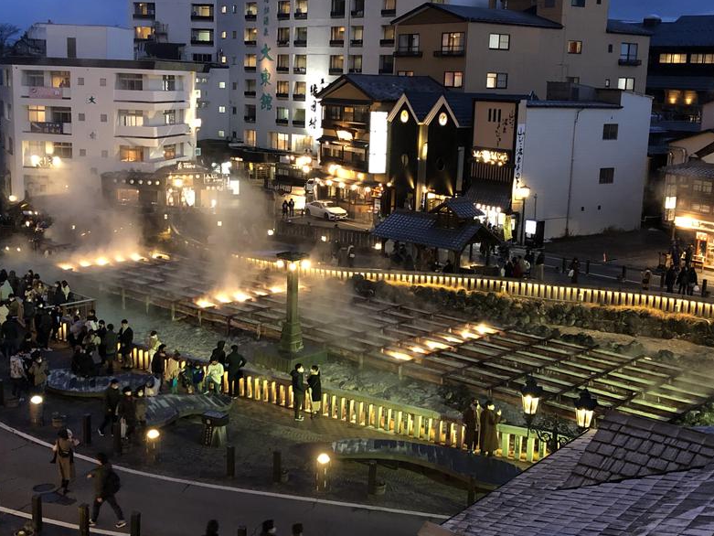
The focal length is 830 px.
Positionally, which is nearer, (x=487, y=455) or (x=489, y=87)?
(x=487, y=455)

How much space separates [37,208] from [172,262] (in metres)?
15.9

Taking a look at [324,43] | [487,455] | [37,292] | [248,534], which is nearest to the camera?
[248,534]

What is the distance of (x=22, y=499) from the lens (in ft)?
48.5

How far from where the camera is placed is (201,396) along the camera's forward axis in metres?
18.9

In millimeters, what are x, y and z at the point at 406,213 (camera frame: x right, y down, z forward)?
(2067, -2277, 34727)

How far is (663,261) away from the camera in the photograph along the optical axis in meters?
38.4

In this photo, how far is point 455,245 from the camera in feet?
105

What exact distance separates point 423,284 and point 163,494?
19.3 meters

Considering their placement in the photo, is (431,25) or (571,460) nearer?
(571,460)

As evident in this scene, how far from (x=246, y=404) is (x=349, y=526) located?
6584 mm

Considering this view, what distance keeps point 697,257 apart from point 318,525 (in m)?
28.5

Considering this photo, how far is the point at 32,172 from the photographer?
185ft

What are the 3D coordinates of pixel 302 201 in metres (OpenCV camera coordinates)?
(-3.82, -4.62, 57.74)

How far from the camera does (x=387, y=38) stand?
63.9 m

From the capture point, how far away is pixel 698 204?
3723 cm

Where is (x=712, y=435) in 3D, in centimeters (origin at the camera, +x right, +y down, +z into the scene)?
(414, 195, 965)

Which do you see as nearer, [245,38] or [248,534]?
[248,534]

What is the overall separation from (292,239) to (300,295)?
400 inches

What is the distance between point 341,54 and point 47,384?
2038 inches

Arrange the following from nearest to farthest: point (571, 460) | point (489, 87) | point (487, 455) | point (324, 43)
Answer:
point (571, 460) → point (487, 455) → point (489, 87) → point (324, 43)

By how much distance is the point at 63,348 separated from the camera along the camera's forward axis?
2399 cm

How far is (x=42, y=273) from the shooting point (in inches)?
1438
